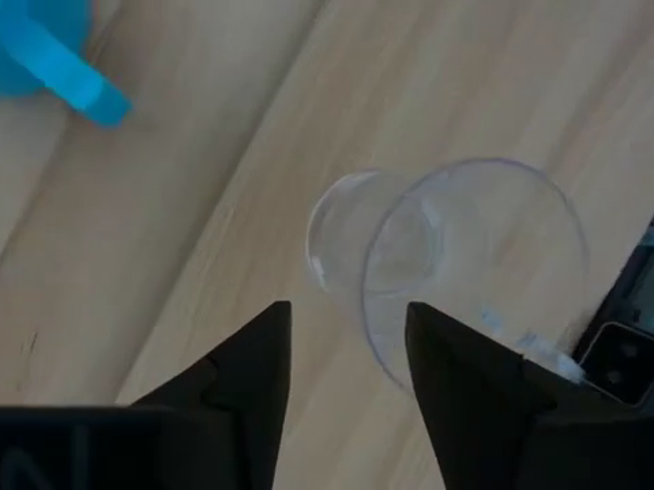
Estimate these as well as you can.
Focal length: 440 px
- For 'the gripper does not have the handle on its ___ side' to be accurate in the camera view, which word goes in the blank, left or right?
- right
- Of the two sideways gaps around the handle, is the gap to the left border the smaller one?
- yes
